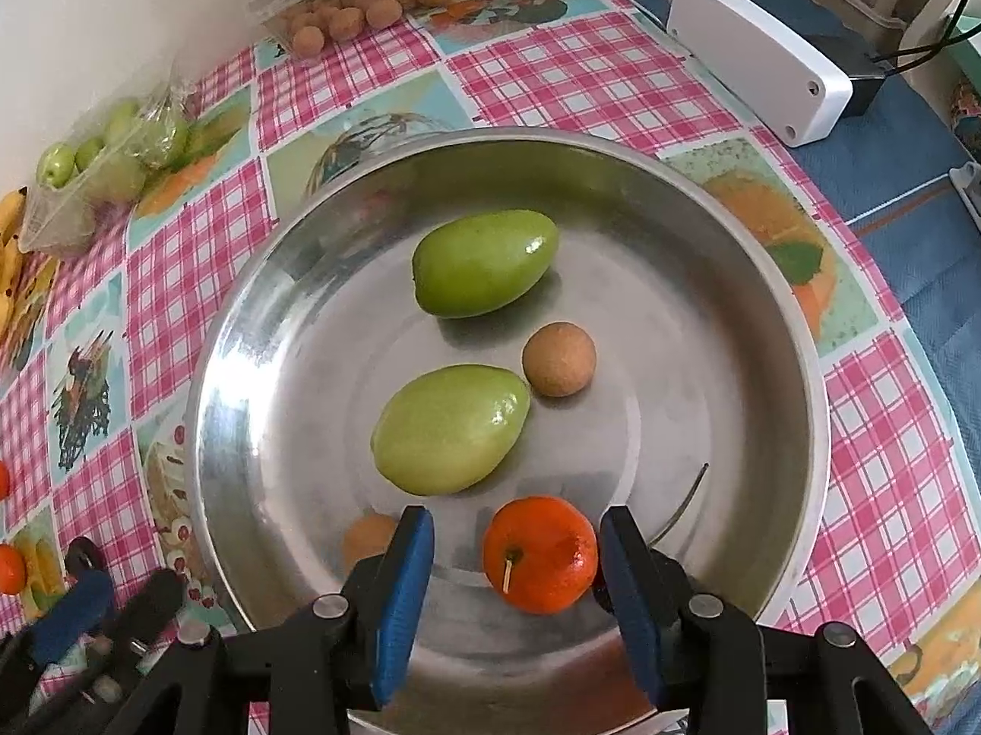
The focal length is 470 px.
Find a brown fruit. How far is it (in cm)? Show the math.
Position in the image: (559, 355)
Endpoints: (559, 322), (559, 397)
Apparent size = 397 - 322 = 75 px
Real size ≈ 2.5 cm
Depth = focal length × real size / apparent size = 470 × 2.5 / 75 = 15.7 cm
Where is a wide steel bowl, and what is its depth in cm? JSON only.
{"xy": [707, 373], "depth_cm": 15.8}
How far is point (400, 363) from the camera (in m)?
0.178
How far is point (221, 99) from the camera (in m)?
0.255
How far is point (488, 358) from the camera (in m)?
0.174
